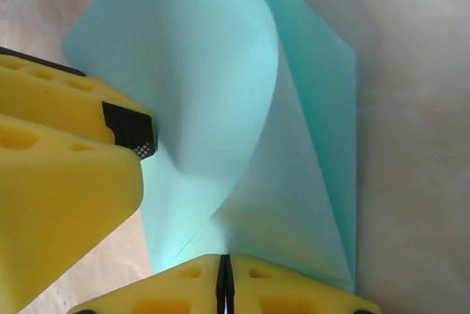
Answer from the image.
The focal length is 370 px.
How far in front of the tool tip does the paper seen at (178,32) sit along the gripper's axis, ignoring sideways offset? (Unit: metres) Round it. 0.04
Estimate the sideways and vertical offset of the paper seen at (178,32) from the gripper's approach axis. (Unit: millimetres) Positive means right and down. (-14, -53)
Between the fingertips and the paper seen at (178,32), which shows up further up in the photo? the paper seen at (178,32)
